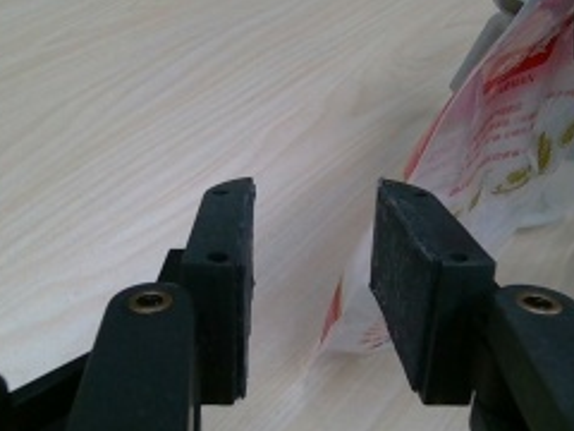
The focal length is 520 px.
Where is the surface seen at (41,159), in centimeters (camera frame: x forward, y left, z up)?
(30.2, 14.4, 3.3)

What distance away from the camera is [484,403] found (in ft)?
0.257

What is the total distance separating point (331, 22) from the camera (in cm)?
43.3

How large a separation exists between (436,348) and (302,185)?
24.0 centimetres

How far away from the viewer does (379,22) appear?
17.51 inches

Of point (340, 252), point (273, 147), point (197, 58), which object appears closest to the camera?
point (340, 252)

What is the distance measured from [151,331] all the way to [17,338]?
205 mm

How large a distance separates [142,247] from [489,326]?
0.744 feet

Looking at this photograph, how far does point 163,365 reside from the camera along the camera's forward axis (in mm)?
63

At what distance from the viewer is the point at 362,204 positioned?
319mm

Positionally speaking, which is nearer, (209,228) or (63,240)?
(209,228)

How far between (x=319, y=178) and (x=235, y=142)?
59 millimetres

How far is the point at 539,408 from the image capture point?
0.061 m

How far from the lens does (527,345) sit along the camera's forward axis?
6.6cm

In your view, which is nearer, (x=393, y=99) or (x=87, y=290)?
(x=87, y=290)

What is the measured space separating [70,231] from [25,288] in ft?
0.126

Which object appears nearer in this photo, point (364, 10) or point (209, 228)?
point (209, 228)

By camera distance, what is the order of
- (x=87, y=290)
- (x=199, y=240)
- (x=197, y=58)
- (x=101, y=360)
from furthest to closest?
(x=197, y=58)
(x=87, y=290)
(x=199, y=240)
(x=101, y=360)

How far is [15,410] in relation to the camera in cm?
6.4

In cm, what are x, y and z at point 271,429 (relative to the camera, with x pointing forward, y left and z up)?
(23.1, 0.7, -9.6)

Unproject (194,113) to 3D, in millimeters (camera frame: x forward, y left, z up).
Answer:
(344, 61, 67)

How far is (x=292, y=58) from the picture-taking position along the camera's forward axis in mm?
396

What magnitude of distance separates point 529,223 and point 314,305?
0.150m
